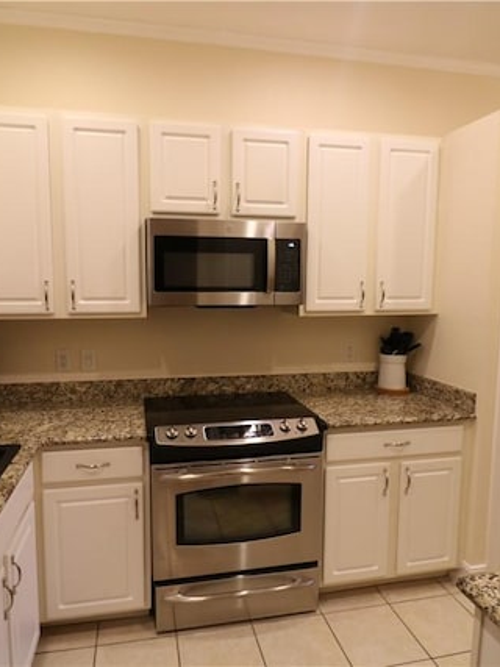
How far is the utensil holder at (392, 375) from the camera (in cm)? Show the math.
Edges: (392, 354), (392, 393)
Physical span ≈ 22.6 cm
Span in pixels = 393 − 354 = 39 px
Focal length ≈ 460 px
Distance from the camera = focal length × physical span / span in pixels = 460 × 22.6 / 39 = 266.6 cm
